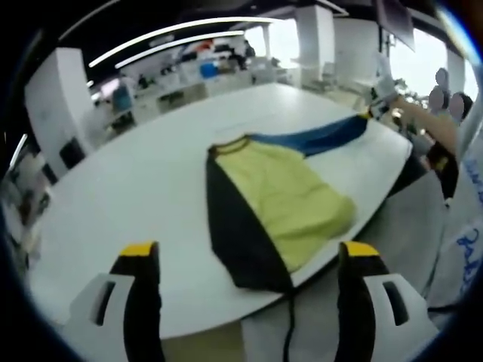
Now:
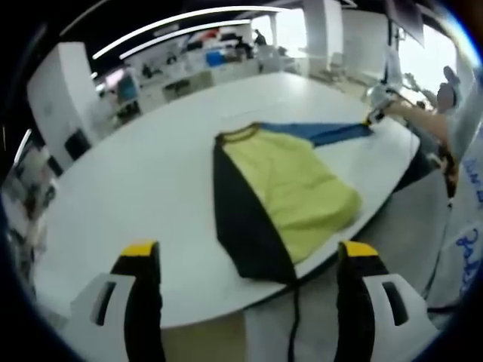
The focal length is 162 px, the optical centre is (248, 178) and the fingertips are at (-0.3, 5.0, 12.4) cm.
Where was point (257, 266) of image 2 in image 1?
[253, 275]
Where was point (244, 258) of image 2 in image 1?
[240, 267]
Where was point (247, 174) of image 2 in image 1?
[239, 185]
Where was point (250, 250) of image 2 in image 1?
[246, 260]
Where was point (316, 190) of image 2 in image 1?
[309, 199]
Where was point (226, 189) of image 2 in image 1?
[219, 200]
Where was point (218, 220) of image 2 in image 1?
[212, 231]
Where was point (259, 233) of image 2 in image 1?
[254, 243]
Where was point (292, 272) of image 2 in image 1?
[288, 281]
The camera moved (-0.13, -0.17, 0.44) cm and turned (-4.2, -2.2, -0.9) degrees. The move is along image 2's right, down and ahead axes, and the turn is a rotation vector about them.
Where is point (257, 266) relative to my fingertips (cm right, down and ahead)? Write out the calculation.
In image 1: (253, 275)
Lens distortion: too large to triangulate
Depth by eye ≈ 22.7 cm
Right of the camera ≈ 1.5 cm
Down from the camera ≈ 13.9 cm
From the fingertips = (right, down, depth) - fingertips = (1.5, 13.9, 22.7) - (-0.3, 5.0, 12.4) = (1.8, 8.9, 10.3) cm
If I closed now, would that point be between the fingertips? no
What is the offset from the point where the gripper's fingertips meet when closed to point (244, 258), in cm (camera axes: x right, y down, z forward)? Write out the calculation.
In image 1: (240, 267)
Lens distortion: too large to triangulate
Depth by eye ≈ 24.5 cm
Right of the camera ≈ -0.5 cm
Down from the camera ≈ 13.3 cm
From the fingertips = (right, down, depth) - fingertips = (-0.5, 13.3, 24.5) - (-0.3, 5.0, 12.4) = (-0.2, 8.3, 12.1) cm
If I closed now, would that point be between the fingertips? no
